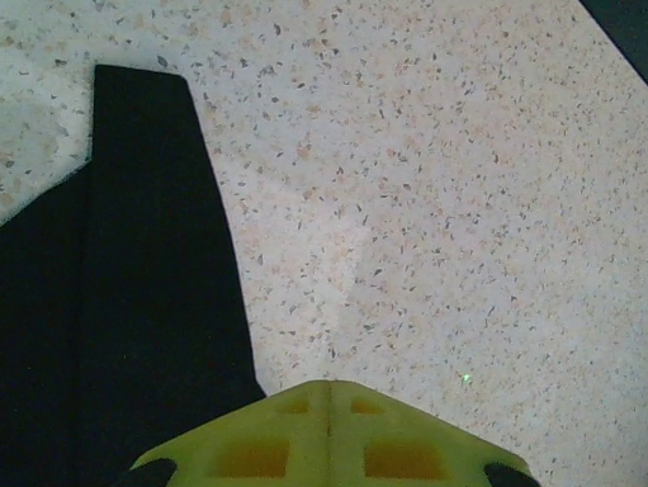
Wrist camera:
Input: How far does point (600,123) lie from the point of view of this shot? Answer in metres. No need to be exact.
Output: 0.30 m
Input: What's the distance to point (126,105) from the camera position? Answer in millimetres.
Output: 151 mm
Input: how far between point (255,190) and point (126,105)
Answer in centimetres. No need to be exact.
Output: 5 cm
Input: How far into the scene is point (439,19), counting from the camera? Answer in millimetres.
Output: 216 mm
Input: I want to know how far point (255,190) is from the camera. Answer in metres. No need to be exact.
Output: 0.18 m
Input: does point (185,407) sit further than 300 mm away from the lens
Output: no
